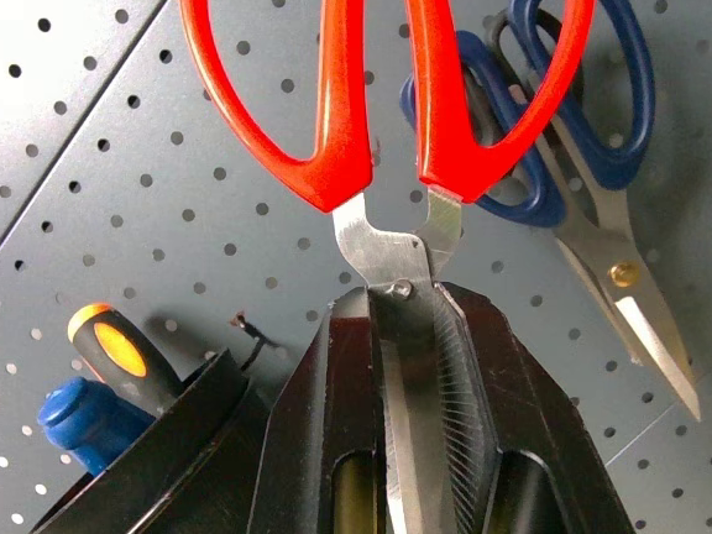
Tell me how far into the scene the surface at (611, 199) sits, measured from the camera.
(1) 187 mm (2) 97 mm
1
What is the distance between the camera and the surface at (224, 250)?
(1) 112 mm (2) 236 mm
2
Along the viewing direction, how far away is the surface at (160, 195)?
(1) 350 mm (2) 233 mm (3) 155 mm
2
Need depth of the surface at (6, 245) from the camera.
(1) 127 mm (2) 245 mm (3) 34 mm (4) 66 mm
2
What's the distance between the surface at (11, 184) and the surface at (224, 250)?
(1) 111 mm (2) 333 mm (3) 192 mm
1
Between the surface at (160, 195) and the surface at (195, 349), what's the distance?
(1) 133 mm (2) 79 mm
2
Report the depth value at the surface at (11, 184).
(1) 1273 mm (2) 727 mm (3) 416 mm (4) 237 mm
4
